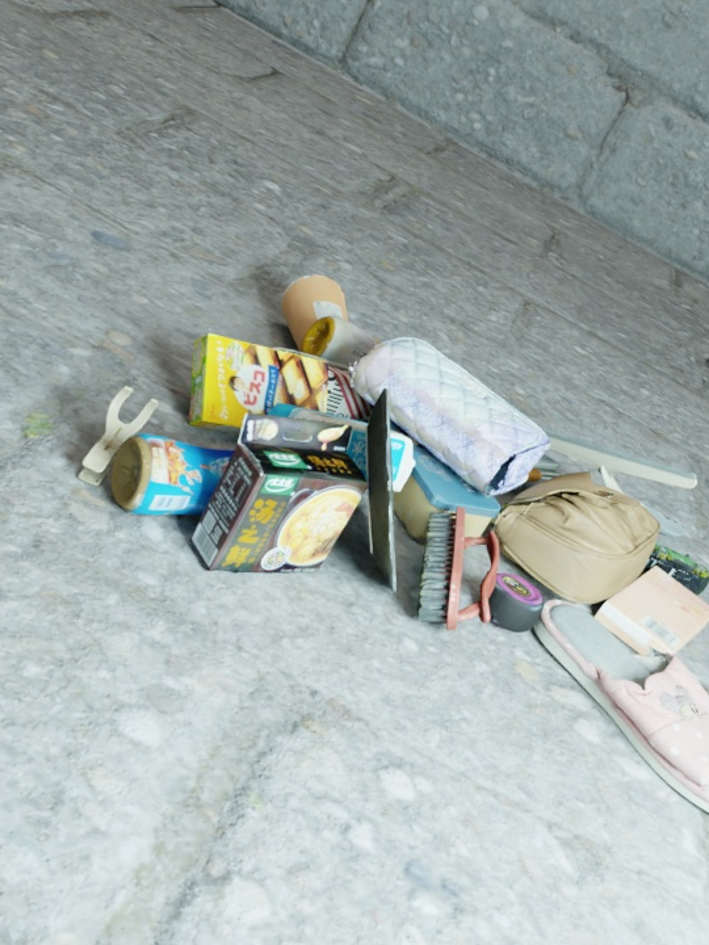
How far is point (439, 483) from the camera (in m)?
1.20
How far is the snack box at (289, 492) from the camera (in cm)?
98.5
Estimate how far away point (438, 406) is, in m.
1.19
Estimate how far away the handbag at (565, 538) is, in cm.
125.5
